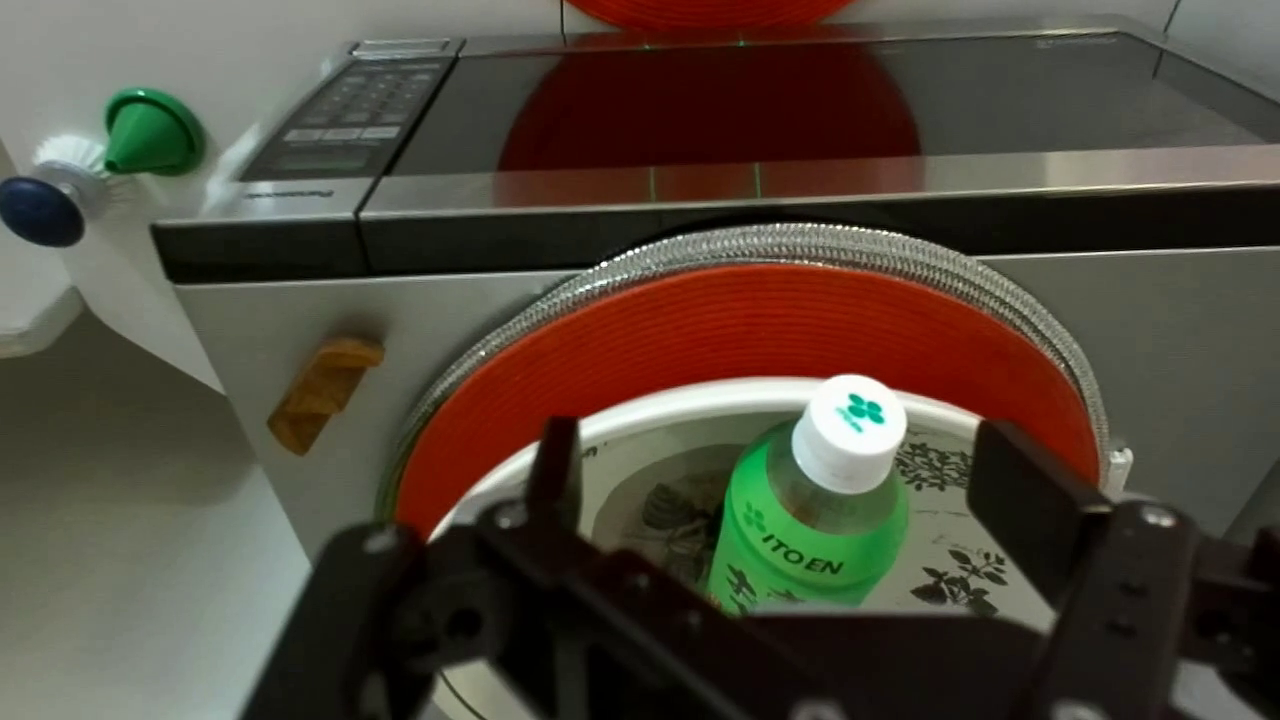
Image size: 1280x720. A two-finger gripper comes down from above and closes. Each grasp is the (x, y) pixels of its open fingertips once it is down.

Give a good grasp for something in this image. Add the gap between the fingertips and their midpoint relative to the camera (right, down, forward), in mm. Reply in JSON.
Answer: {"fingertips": [[282, 354], [371, 405]], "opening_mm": 46, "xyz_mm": [-147, 9, 343]}

